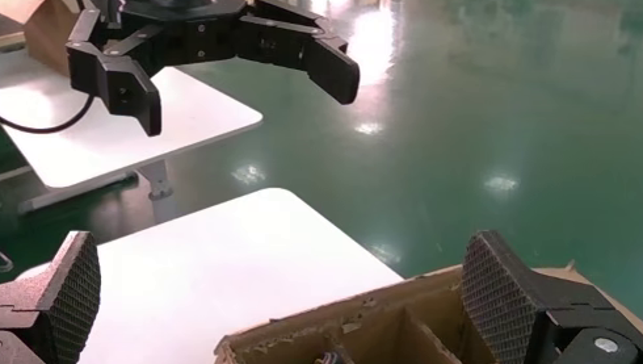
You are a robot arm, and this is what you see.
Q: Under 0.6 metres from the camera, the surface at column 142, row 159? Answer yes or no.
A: no
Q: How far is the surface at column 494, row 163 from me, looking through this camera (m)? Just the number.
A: 2.73
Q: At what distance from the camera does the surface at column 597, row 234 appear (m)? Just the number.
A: 2.30
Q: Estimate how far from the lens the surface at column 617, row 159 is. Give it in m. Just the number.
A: 2.79
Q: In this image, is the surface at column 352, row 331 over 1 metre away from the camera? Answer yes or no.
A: no
